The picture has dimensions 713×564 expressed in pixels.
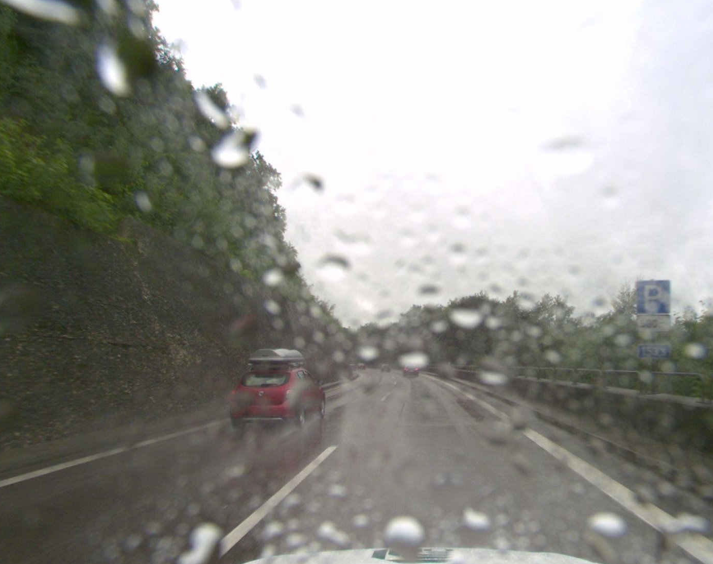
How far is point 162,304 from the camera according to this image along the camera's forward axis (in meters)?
16.8

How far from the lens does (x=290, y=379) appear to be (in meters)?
10.8

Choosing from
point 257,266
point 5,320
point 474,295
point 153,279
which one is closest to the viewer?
point 5,320

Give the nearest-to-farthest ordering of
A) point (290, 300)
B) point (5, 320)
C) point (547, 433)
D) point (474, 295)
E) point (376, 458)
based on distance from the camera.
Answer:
1. point (376, 458)
2. point (547, 433)
3. point (5, 320)
4. point (290, 300)
5. point (474, 295)

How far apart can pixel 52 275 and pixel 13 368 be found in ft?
9.07

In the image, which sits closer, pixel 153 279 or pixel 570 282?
pixel 570 282

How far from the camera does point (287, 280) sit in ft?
134

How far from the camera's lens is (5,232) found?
444 inches

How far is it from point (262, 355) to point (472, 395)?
13.2 metres

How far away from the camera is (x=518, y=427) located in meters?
10.8

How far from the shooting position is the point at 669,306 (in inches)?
330

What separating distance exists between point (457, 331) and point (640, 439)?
221 feet

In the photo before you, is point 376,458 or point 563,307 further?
point 563,307

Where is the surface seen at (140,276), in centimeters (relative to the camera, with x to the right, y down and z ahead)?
(-640, -3, 1604)

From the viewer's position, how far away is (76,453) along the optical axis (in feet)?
30.9

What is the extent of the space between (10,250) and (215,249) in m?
12.8

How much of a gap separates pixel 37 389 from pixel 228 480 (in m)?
4.06

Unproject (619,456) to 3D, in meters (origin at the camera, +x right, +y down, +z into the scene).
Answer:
(4.06, 2.63, 7.00)

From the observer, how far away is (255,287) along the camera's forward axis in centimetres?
2874

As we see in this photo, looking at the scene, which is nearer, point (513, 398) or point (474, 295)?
point (513, 398)

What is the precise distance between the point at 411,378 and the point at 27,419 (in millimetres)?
49192

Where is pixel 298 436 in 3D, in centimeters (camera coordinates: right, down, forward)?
(-118, 324, 1036)

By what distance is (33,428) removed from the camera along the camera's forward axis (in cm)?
966
